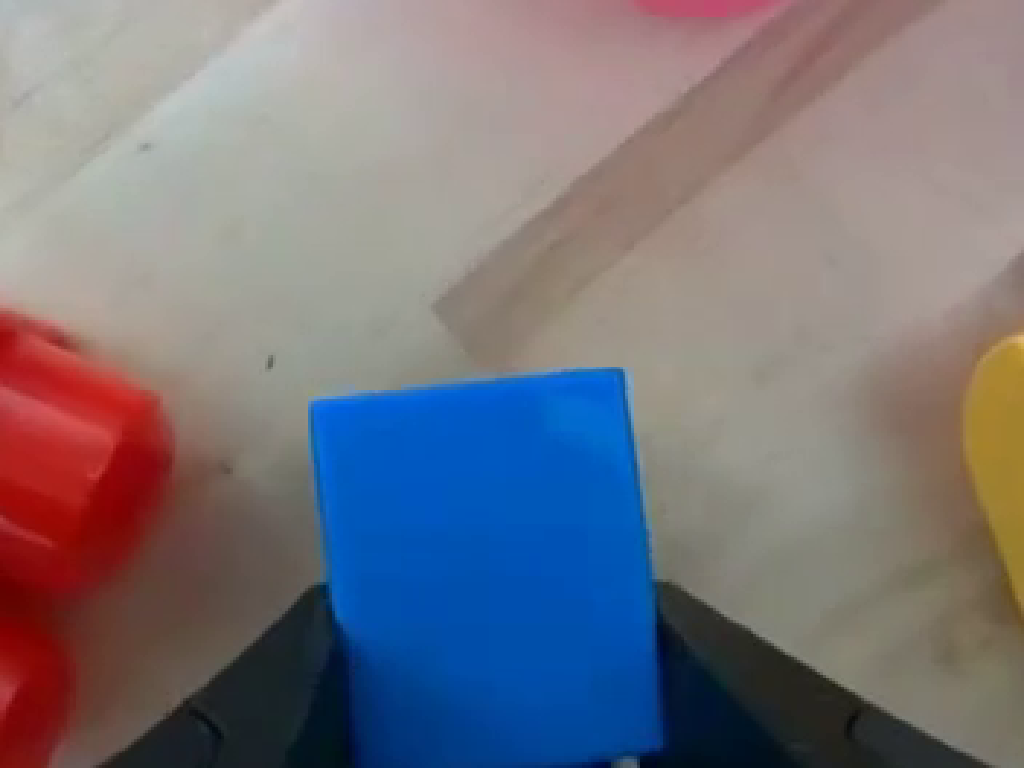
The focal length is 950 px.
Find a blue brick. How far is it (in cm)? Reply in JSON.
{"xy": [490, 565], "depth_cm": 8.9}
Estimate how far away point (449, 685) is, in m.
0.089
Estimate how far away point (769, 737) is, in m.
0.070
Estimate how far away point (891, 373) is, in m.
0.121
